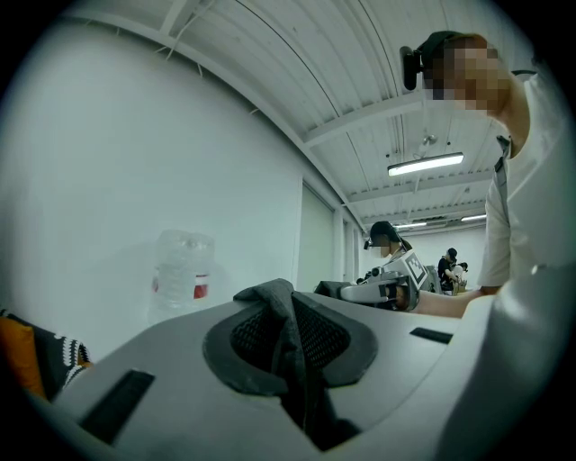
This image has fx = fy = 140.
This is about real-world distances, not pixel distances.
The segment joining point (353, 160) and point (343, 194) has a length of 0.9 metres.
The range from the camera to point (184, 206) is 0.7 metres.
Looking through the camera, point (391, 129) is about 1.3 metres away.
Of point (342, 221) and point (391, 275), the lower depth value goes to point (391, 275).
From the viewpoint of this photo, point (343, 194) is 2.8 metres away.
The scene depth at point (354, 197) is 3.1 metres.
